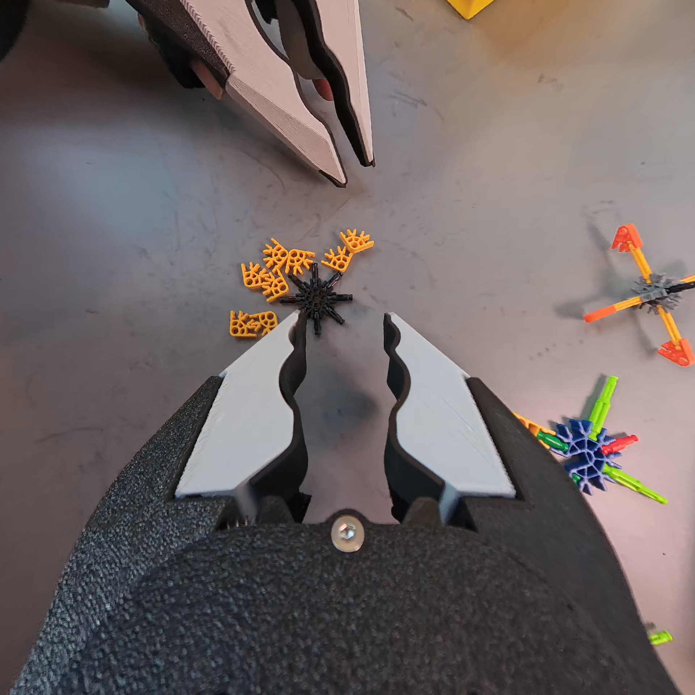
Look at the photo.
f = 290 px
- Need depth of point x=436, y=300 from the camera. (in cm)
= 16.8
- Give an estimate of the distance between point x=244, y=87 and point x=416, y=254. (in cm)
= 11.0
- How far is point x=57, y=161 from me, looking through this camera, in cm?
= 17.2
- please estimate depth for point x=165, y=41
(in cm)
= 12.1
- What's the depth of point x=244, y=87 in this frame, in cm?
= 12.0
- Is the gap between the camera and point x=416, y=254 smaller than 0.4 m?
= yes
